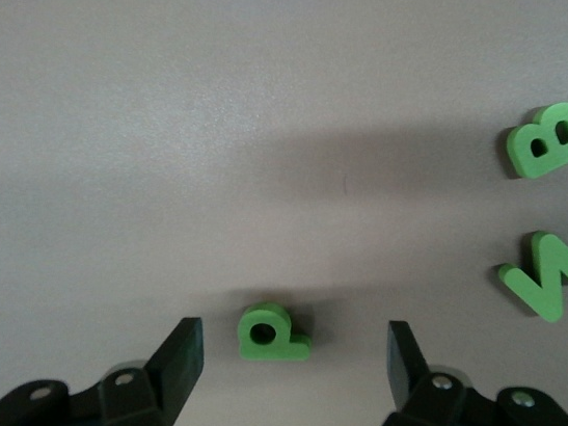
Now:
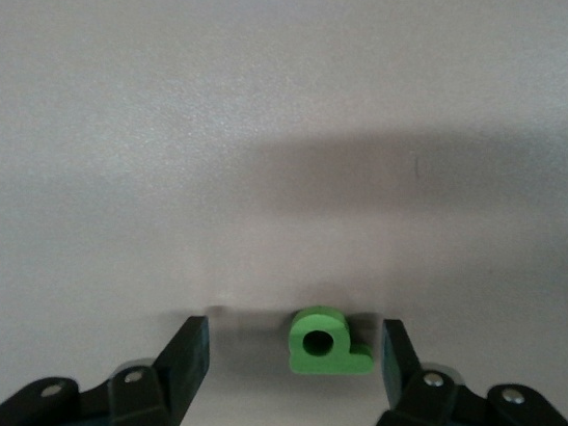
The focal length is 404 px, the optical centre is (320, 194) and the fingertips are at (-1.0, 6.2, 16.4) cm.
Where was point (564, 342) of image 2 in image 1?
[474, 332]
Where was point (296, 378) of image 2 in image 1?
[243, 363]
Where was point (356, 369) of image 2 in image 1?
[295, 356]
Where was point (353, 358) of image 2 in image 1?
[292, 347]
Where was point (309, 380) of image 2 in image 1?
[254, 365]
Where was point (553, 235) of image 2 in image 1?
[463, 241]
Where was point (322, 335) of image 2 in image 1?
[266, 327]
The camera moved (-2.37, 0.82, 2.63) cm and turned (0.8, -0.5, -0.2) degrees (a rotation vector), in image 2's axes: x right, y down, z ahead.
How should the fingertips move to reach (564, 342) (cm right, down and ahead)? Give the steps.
Same point in image 1: (474, 332)
Lens distortion: small
With the camera's turn undone = (474, 332) rotated by (-0.8, 0.5, 0.2) degrees = (478, 339)
Shift in x = 478 − 564 = -86 px
Pixels from centre = 478 − 320 = 158 px
Depth = (focal length × move right − pixels from centre × move ahead) / shift = (404 × (-2.37) − 158 × 2.63) / (-86) = (-957.48 − 415.54) / (-86) = -1373.02 / (-86) = 16.0 cm
Right of the camera = (x − centre x) × depth / focal length = (564 − 320) × 16.0 / 404 = 9.7 cm
Down from the camera = (y − centre y) × depth / focal length = (342 − 194) × 16.0 / 404 = 5.9 cm
Offset = (right, down, depth) − fingertips = (9.7, 5.9, 16.0) − (-1.0, 6.2, 16.4) = (10.7, -0.3, -0.4) cm
Between the fingers? no
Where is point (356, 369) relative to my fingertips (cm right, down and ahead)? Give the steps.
Same point in image 1: (295, 356)
Lens distortion: small
With the camera's turn undone = (295, 356) rotated by (-0.8, 0.5, 0.2) degrees = (298, 362)
Shift in x = 298 − 356 = -58 px
Pixels from centre = 298 − 320 = -22 px
Depth = (focal length × move right − pixels from centre × move ahead) / shift = (404 × (-2.37) − (-22) × 2.63) / (-58) = (-957.48 − (-57.86)) / (-58) = -899.62 / (-58) = 15.5 cm
Right of the camera = (x − centre x) × depth / focal length = (356 − 320) × 15.5 / 404 = 1.4 cm
Down from the camera = (y − centre y) × depth / focal length = (369 − 194) × 15.5 / 404 = 6.7 cm
Offset = (right, down, depth) − fingertips = (1.4, 6.7, 15.5) − (-1.0, 6.2, 16.4) = (2.4, 0.5, -0.9) cm
Between the fingers? maybe
